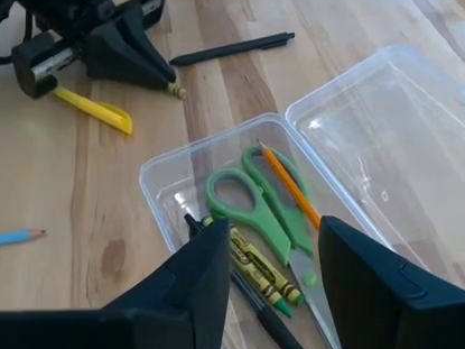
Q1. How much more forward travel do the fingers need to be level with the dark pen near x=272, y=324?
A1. Approximately 8.6 cm.

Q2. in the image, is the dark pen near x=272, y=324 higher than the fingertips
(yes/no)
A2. No.

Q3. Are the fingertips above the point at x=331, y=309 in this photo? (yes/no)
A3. Yes.

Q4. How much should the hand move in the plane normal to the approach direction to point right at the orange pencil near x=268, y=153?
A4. 1.5 cm to the right; 3.8 cm down.

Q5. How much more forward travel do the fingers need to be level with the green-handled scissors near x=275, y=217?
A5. Approximately 15.5 cm.

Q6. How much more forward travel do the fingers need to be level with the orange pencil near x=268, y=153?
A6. Approximately 19.9 cm.

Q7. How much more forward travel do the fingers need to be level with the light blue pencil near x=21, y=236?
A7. Approximately 13.9 cm.

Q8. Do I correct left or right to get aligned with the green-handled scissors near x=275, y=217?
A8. Right.

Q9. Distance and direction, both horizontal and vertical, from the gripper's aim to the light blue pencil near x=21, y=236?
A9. 17.2 cm to the left; 8.4 cm down.

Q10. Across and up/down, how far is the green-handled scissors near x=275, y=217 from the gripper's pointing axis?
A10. 1.8 cm to the right; 7.6 cm down.

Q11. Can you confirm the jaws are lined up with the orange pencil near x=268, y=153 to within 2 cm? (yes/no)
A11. No.

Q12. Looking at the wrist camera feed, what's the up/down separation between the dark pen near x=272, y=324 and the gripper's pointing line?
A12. 11.6 cm down.

